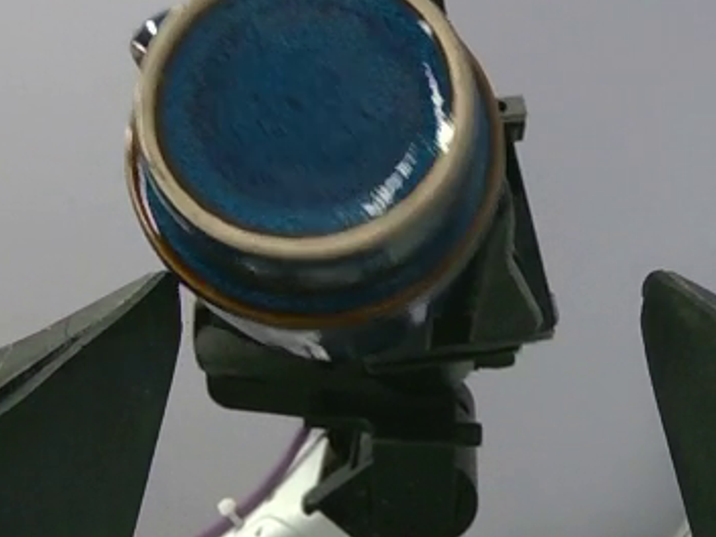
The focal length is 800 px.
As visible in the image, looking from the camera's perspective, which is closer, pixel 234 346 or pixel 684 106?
pixel 234 346

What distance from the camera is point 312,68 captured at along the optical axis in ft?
0.406

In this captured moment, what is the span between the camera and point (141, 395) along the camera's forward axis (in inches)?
5.35

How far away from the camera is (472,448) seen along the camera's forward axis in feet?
1.164

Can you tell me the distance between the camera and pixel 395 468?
34.2cm

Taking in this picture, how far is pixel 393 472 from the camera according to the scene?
34.3 centimetres

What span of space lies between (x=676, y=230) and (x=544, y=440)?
0.241 metres

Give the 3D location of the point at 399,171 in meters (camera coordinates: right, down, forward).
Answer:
(0.006, -0.015, 0.121)

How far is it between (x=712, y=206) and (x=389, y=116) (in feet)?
2.350

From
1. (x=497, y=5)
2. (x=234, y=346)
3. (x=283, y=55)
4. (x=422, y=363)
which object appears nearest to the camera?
(x=283, y=55)

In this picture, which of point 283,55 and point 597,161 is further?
point 597,161

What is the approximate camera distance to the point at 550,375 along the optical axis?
2.536ft

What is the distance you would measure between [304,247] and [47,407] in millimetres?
40

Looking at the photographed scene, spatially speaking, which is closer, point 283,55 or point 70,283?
point 283,55

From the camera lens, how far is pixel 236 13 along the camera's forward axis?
0.125 m

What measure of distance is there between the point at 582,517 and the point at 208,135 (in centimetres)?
77.7

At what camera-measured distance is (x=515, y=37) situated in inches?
27.72

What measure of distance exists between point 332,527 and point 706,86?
1.873 ft

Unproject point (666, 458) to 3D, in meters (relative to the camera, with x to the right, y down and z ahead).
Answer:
(0.310, 0.191, 0.801)

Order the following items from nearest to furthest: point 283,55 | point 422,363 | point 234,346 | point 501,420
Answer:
point 283,55, point 422,363, point 234,346, point 501,420

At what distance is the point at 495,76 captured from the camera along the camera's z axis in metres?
0.710

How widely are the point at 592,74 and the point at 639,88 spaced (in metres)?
0.048

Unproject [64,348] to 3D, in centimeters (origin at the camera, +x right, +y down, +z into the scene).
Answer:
(-3.9, 1.0, 11.0)
